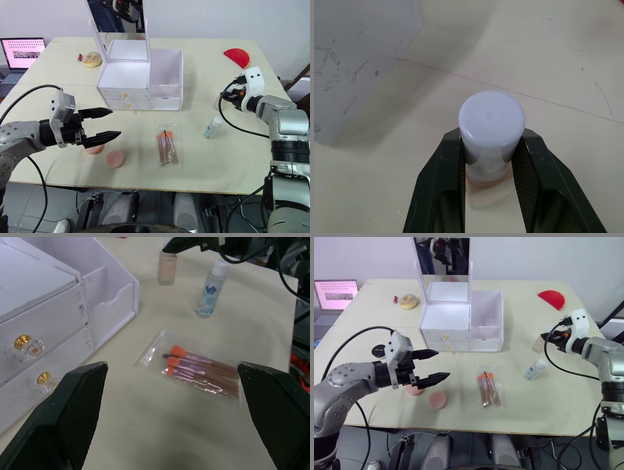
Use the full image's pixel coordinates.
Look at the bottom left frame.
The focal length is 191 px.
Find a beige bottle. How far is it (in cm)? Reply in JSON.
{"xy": [167, 267], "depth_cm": 40.2}
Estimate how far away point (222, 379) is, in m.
0.27
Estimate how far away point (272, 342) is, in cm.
34.5
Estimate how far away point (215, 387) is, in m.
0.26
